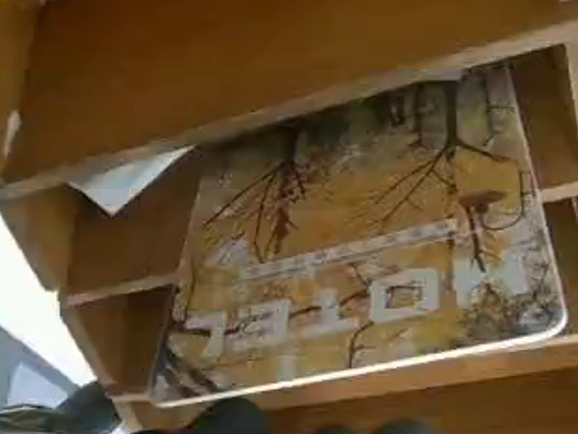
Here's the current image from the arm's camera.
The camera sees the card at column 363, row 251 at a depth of 11.8cm.
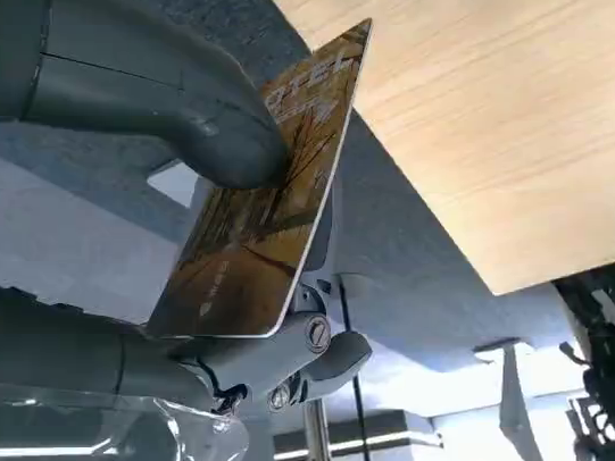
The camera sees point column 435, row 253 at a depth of 225.0cm.
